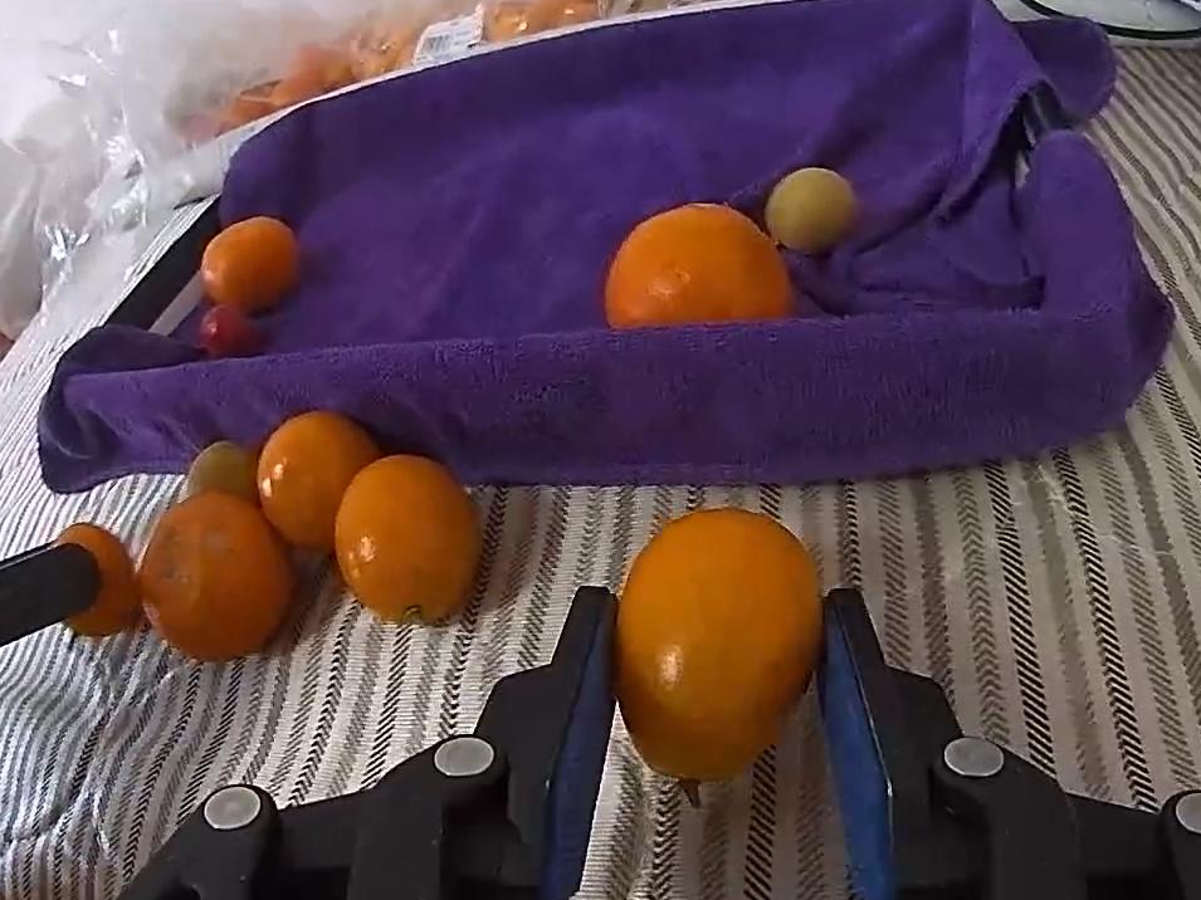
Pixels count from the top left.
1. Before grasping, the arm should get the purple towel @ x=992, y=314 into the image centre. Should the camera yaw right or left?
right
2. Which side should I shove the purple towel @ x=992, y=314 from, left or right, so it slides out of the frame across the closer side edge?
left
